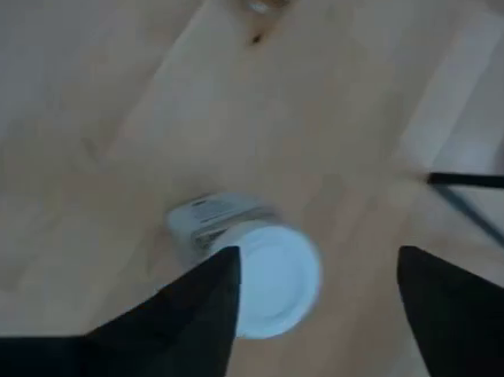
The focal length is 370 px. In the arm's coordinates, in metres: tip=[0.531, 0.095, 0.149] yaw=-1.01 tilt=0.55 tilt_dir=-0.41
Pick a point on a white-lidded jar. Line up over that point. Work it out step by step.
White-lidded jar: pixel (258, 276)
Where the gripper would land: (275, 243)
Offset right in the picture ≈ -0.006 m
Offset up in the picture ≈ -0.012 m
Picture right, in the arm's axes = (cos(yaw), sin(yaw)) = (cos(-1.01), sin(-1.01)) = (0.532, -0.847)
Picture up, in the arm's axes = (-sin(yaw), cos(yaw)) = (0.847, 0.532)
Move = offset right * picture right + offset up * picture up = -0.006 * (0.532, -0.847) + (-0.012) * (0.847, 0.532) = (-0.013, -0.001) m
Goal = tip + move = (0.531, 0.095) + (-0.013, -0.001) = (0.518, 0.094) m
Length of the move = sqrt((-0.013)^2 + (-0.001)^2) = 0.013 m
Already lined up (within 0.02 m)? 0.013 < 0.02, so yes
